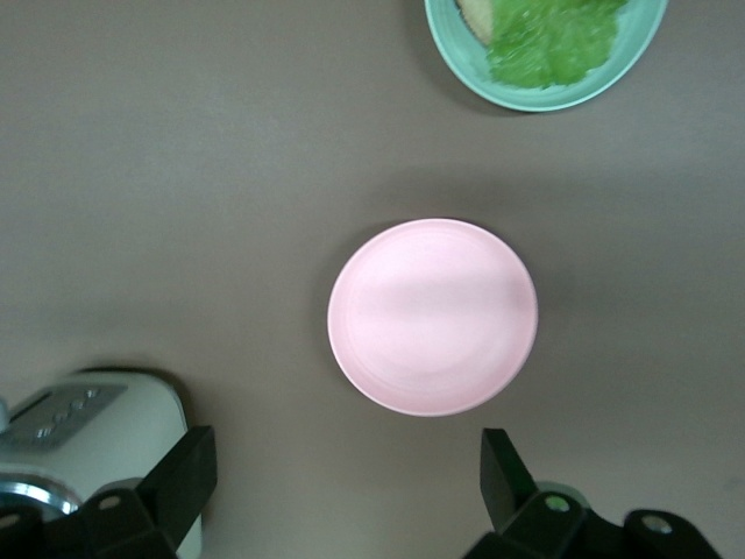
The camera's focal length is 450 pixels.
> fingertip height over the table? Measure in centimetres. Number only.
29.1
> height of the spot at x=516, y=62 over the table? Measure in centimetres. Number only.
2.0
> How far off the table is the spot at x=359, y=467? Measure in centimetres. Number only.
0.0
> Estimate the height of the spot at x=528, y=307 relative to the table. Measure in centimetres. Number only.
1.7
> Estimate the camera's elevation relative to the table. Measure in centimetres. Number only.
43.5
